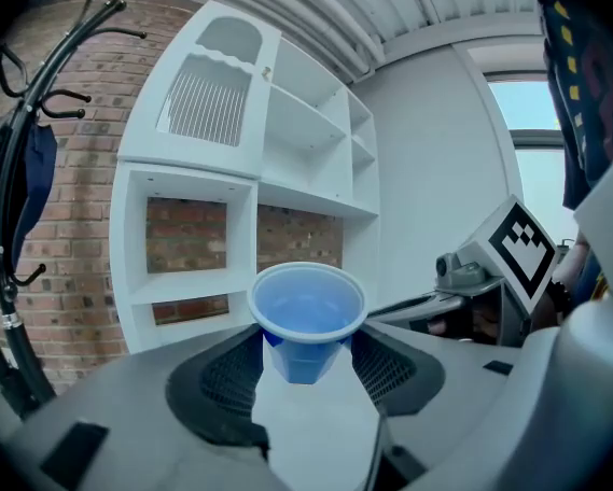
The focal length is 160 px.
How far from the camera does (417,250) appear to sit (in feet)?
2.355

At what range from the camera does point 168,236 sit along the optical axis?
1.529ft

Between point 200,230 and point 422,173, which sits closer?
point 200,230

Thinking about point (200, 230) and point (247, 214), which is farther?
point (200, 230)

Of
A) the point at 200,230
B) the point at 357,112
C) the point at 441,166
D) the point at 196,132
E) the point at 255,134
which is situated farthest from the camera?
the point at 357,112

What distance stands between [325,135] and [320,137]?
0.030 metres

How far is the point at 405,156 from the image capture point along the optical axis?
74.8 cm

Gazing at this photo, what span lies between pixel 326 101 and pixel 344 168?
1.424 ft

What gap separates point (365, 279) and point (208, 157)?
0.905m

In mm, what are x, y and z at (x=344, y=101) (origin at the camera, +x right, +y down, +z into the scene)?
(179, -696, 620)

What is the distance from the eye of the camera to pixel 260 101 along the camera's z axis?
0.331 metres

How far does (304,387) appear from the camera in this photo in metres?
0.331

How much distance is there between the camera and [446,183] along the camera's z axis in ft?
2.104

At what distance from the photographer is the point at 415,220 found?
72.6 centimetres

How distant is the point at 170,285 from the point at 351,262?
0.881 meters

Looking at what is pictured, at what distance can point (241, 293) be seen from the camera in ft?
1.368

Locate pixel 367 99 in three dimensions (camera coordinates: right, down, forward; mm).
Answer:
(491, -1182, 996)

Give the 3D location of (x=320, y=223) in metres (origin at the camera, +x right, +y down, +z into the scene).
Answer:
(0.086, -0.137, 0.987)

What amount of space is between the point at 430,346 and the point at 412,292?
860 millimetres

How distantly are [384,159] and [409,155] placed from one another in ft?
0.486

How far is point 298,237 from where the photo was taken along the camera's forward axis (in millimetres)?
875

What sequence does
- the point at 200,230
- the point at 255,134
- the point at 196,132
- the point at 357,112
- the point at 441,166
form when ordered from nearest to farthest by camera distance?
the point at 196,132
the point at 255,134
the point at 200,230
the point at 441,166
the point at 357,112

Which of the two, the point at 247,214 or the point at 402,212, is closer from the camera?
the point at 247,214
